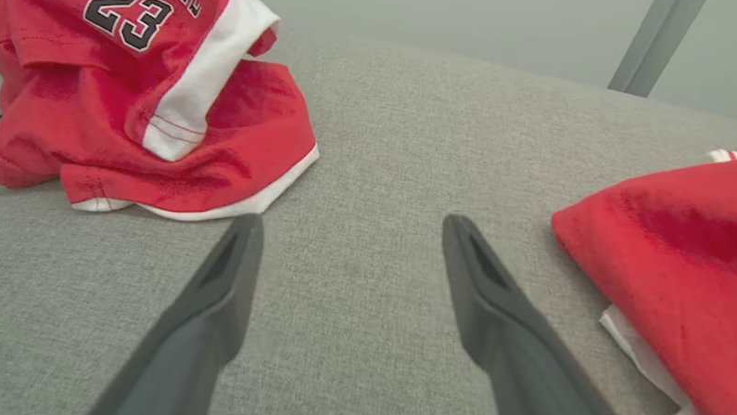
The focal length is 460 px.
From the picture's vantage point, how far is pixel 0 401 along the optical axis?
149mm

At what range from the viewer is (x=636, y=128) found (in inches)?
14.97

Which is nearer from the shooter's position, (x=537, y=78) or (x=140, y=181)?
(x=140, y=181)

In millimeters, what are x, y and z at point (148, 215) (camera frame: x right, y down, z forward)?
(-108, 4, 217)

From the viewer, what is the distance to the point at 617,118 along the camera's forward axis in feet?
1.285

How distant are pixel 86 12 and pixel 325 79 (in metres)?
0.179

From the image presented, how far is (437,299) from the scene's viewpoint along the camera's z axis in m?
0.209

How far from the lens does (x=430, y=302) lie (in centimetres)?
20.8

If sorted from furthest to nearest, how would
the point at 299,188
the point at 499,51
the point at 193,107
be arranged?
the point at 499,51 → the point at 299,188 → the point at 193,107

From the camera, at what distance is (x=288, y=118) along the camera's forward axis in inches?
9.71

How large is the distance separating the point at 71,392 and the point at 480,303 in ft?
0.510

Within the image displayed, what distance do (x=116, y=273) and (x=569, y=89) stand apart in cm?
41.0

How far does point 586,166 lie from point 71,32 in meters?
0.317

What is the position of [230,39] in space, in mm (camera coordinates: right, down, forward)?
(-61, -75, 197)

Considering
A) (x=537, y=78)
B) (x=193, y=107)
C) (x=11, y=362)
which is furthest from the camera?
(x=537, y=78)

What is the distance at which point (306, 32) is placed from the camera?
0.441m

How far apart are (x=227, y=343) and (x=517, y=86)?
39.0 centimetres

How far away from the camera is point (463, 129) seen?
0.324 metres

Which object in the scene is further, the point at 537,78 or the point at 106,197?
the point at 537,78

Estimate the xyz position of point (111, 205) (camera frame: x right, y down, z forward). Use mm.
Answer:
(-125, -1, 212)

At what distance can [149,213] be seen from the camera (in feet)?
0.714

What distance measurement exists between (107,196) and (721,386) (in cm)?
26.5

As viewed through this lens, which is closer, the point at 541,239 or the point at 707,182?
the point at 707,182
